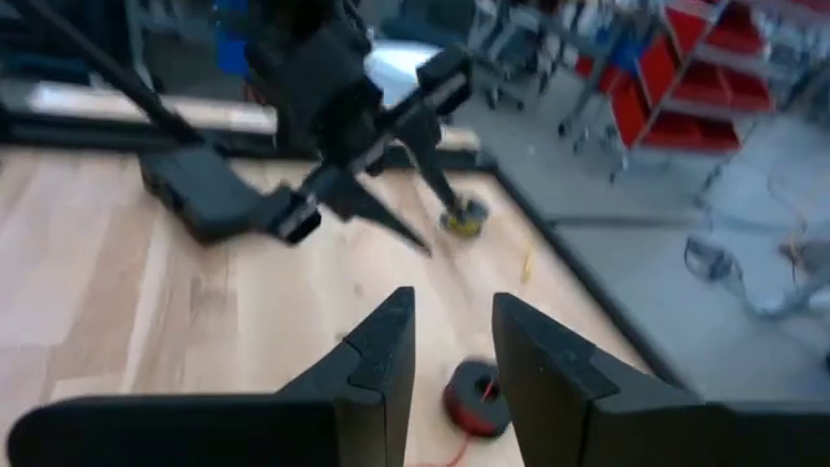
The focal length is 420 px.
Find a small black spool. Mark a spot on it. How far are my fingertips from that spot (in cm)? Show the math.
Where the fingertips would meet: pixel (457, 307), depth: about 10.9 cm
Small black spool: pixel (474, 397), depth: about 37.2 cm
Forward = object depth - fingertip depth = 37.2 - 10.9 = 26.3 cm
Right of the fingertips: about 4.0 cm
Down from the fingertips: about 12.5 cm
Distance = sqrt(forward^2 + right^2 + down^2) = sqrt(26.3^2 + 4.0^2 + 12.5^2) = 29.4 cm
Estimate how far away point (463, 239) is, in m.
0.616
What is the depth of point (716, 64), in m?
2.713
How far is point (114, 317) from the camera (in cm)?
37.8
